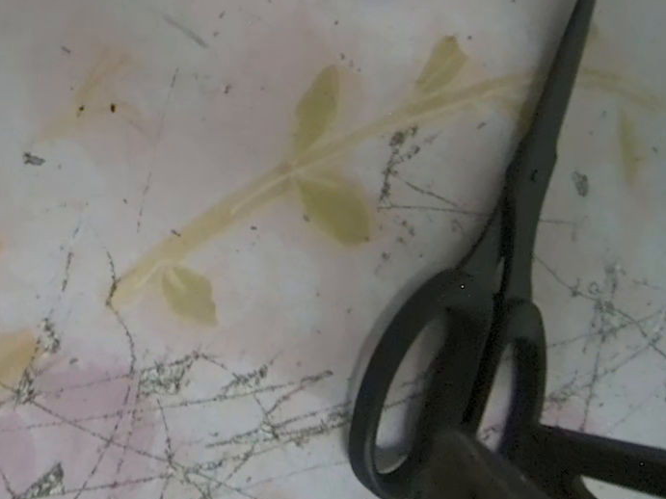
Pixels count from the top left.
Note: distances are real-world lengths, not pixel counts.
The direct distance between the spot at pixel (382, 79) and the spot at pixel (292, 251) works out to 0.054 m.
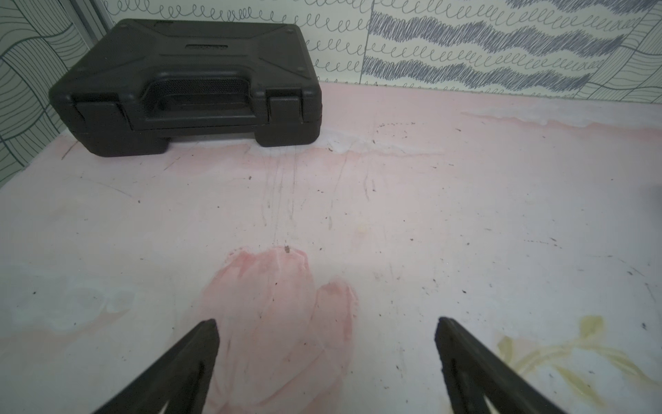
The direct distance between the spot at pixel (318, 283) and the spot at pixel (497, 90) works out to 0.458 m.
